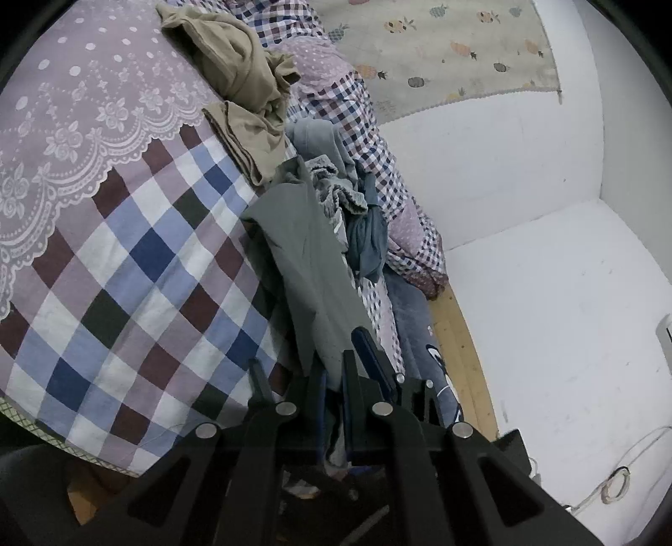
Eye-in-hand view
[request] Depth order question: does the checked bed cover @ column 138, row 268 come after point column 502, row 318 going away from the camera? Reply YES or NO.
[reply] NO
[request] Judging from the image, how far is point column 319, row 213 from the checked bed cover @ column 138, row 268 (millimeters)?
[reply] 239
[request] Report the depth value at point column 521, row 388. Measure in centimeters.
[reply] 103.3
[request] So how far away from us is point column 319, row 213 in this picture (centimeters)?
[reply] 31.8
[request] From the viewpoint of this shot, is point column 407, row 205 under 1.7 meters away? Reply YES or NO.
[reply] YES
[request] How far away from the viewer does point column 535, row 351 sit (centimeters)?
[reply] 110.4
